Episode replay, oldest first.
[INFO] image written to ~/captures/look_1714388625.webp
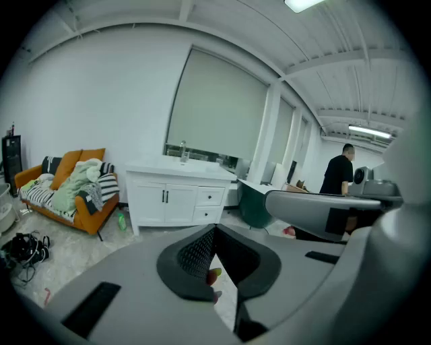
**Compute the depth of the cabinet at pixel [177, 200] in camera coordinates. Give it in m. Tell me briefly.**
Roughly 0.9 meters from the viewpoint.

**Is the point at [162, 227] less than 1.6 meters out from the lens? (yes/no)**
yes

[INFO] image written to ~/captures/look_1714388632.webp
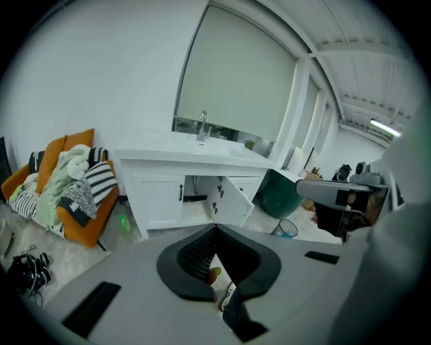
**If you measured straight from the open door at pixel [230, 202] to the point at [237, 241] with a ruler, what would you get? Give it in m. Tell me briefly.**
Just about 0.6 meters.

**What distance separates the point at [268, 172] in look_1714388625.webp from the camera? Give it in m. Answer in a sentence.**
It's 2.5 meters away.

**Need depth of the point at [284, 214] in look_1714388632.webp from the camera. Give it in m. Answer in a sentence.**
The depth is 1.2 meters.

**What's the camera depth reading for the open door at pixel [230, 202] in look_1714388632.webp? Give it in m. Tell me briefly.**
About 0.6 meters from the camera.

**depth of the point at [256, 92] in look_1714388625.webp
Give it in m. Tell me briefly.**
1.5 meters from the camera.

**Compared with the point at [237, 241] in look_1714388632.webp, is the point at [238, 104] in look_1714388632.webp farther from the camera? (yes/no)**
yes

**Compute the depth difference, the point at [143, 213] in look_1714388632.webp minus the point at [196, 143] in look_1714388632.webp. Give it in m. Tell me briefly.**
Something like -0.3 meters.

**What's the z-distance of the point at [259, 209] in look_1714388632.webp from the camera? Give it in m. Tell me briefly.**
Somewhere near 1.4 meters.

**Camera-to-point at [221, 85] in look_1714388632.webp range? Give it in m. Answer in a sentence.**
The depth is 0.9 meters.

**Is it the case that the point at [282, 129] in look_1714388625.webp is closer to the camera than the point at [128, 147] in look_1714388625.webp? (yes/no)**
no

